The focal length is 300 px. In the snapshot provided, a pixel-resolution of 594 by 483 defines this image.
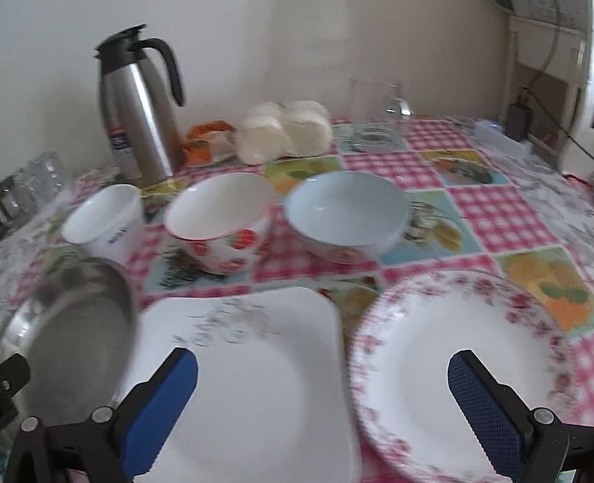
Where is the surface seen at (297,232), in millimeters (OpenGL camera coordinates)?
(0, 7, -251)

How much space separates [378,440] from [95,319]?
0.977ft

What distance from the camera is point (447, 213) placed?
32.9 cm

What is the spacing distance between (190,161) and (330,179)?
26.2cm

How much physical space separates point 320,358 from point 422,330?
85mm

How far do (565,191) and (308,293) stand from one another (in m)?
0.464

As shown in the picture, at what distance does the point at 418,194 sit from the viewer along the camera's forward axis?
360 mm

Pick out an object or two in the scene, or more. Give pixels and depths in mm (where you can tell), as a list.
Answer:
- white square plate (251, 388): 201 mm
- strawberry bowl (221, 220): 342 mm
- floral-rimmed round plate (422, 371): 193 mm
- glass mug (377, 112)
- steel round plate (79, 333): 256 mm
- white square bowl (106, 218)

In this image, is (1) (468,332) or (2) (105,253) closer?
(1) (468,332)

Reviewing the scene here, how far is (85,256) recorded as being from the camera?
299mm

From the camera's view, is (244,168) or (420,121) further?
(420,121)

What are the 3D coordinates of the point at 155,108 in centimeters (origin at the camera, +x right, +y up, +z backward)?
(-23.4, 22.0, -42.6)

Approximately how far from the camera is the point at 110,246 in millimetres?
300

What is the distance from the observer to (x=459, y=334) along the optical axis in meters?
0.209

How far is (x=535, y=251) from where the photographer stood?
266mm

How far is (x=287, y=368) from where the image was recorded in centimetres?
21.0

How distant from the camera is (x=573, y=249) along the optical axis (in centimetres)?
25.9

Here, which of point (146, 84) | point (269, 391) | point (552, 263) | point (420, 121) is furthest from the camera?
point (420, 121)
